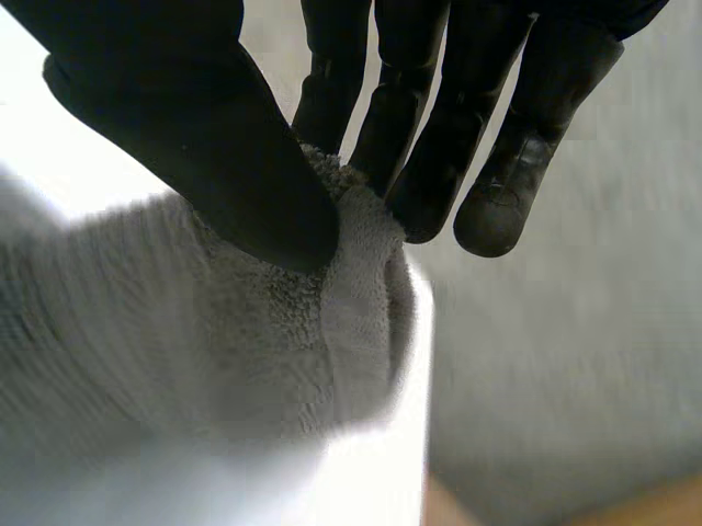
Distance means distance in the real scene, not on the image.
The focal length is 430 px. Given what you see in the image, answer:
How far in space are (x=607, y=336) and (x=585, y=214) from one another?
210 mm

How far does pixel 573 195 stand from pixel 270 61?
46.6cm

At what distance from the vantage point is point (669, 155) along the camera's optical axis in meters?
0.556

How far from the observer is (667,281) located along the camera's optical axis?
619 mm

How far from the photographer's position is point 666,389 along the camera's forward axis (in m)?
0.686

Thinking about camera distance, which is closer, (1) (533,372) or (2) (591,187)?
(2) (591,187)

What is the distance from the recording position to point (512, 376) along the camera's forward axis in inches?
28.97

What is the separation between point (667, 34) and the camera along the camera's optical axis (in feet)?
1.664

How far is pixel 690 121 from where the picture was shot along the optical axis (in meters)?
0.536

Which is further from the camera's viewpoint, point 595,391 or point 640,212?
point 595,391

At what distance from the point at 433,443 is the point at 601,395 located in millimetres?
312

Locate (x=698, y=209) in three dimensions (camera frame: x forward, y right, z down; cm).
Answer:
(57.3, 47.0, -6.7)

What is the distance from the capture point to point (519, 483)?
2.725 ft

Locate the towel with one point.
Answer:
(221, 318)

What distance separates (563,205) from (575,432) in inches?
16.53

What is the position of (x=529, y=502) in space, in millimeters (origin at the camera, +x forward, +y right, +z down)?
(844, 359, 480)

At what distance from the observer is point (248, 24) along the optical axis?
0.598 m

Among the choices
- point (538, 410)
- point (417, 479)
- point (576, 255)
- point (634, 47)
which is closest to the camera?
point (417, 479)
